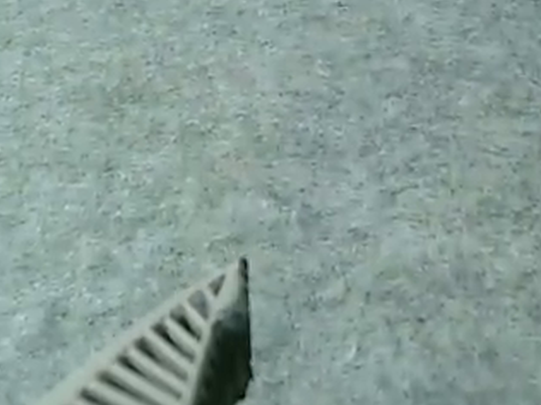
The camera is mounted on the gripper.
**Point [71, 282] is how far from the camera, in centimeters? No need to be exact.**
25

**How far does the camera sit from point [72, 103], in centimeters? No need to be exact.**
30

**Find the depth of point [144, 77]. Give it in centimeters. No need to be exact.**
30

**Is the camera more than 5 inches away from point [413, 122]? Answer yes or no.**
Yes

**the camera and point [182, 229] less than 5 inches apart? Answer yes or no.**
No

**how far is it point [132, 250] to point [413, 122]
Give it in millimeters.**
104

